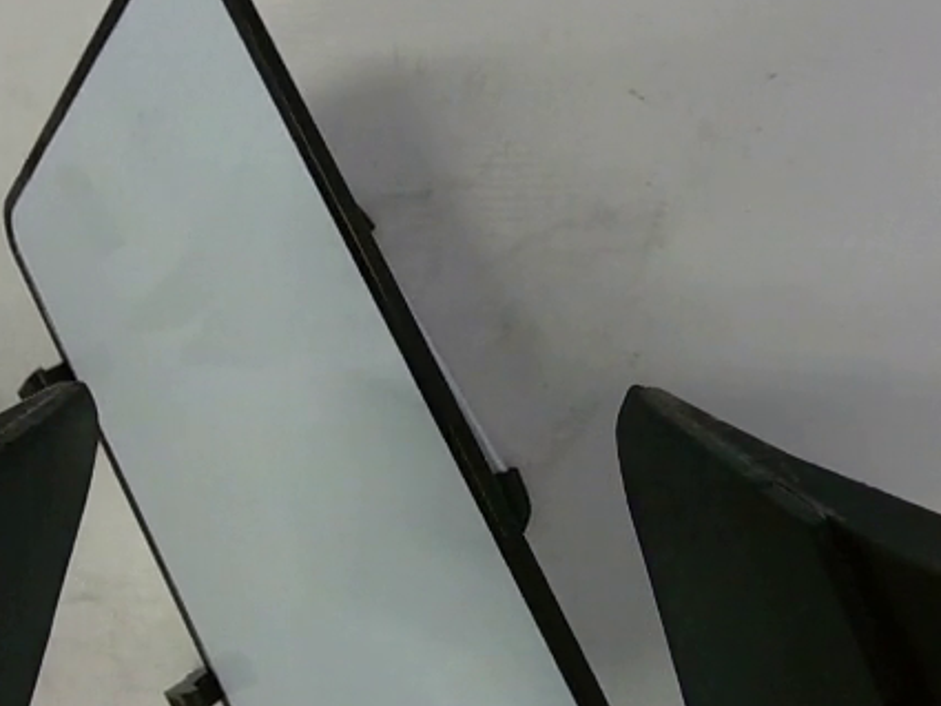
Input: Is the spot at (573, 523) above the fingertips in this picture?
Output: no
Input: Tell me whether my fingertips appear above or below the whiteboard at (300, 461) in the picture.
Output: above
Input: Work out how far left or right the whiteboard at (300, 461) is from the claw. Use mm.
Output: 13 mm to the left
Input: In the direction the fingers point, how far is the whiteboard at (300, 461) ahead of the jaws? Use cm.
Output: 4.1 cm
